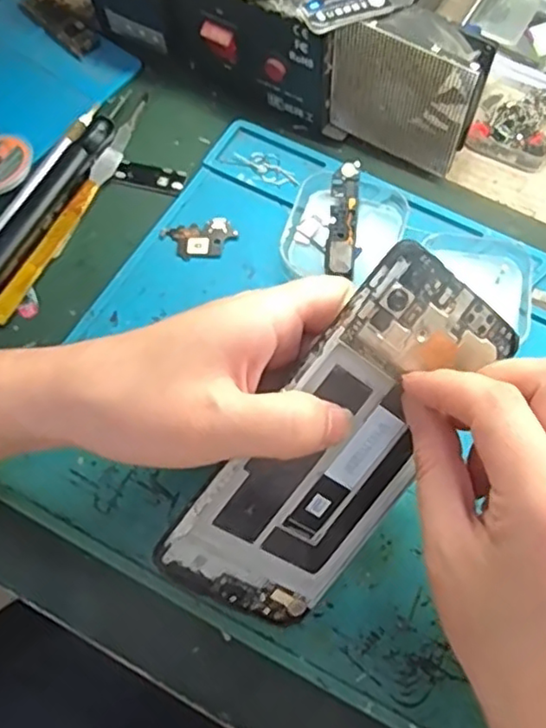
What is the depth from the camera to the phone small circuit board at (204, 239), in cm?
36.3
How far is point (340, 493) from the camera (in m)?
0.253
